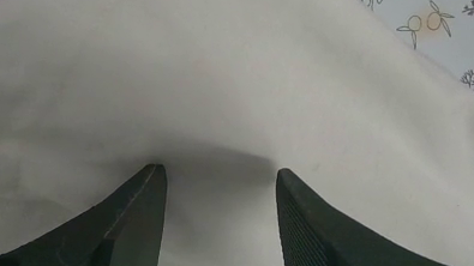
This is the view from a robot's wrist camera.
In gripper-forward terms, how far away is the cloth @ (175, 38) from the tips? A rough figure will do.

0.03 m.

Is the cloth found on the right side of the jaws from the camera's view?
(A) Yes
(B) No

B

